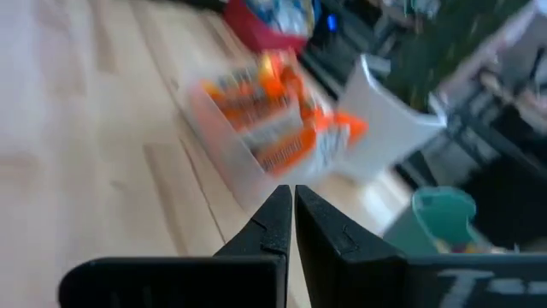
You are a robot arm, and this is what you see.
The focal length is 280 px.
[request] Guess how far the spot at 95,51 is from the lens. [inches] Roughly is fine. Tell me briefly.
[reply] In this image, the depth of the spot at 95,51 is roughly 15 in.
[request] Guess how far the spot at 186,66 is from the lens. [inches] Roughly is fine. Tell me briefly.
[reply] In this image, the depth of the spot at 186,66 is roughly 17 in.
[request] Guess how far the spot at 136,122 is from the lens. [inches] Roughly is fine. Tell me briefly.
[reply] In this image, the depth of the spot at 136,122 is roughly 13 in.
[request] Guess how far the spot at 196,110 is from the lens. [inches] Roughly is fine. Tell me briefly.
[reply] In this image, the depth of the spot at 196,110 is roughly 13 in.
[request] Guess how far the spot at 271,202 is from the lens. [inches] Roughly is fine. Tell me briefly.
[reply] In this image, the depth of the spot at 271,202 is roughly 3 in.
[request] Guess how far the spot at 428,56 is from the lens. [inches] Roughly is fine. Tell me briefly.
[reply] In this image, the depth of the spot at 428,56 is roughly 12 in.
